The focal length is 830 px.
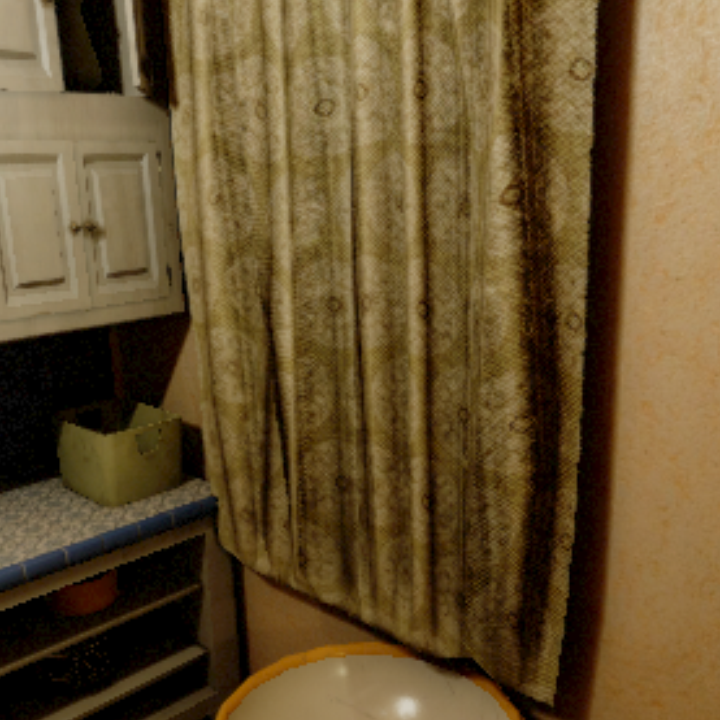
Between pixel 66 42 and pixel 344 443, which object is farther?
pixel 66 42

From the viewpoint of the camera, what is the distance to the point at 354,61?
182 cm

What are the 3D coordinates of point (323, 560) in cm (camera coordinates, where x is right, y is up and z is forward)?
(-10, -53, 215)

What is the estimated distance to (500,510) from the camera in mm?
1708

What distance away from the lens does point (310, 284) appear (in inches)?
79.1

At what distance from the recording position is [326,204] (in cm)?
198

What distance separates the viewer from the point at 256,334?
89.6 inches

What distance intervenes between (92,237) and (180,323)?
0.45 meters

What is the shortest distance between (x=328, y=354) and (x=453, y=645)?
29.9 inches

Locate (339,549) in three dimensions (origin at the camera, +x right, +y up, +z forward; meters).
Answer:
(-0.06, -0.50, 2.15)

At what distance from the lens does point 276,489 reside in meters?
2.31

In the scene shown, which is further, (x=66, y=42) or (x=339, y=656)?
(x=66, y=42)

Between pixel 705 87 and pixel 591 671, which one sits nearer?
pixel 705 87

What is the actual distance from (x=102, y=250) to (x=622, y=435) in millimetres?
1478

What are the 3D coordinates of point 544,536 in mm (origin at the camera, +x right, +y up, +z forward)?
(369, -363, 1674)

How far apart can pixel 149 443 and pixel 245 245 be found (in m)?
0.81

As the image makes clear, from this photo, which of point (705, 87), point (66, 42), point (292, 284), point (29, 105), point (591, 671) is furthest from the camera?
point (66, 42)

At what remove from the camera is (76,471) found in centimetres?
253

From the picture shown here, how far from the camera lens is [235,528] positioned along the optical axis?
8.05ft

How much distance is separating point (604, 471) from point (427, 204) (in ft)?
2.15

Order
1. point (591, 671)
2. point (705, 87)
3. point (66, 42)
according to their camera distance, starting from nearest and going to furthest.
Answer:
point (705, 87)
point (591, 671)
point (66, 42)

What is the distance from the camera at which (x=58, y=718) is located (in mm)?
2278

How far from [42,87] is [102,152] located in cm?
22
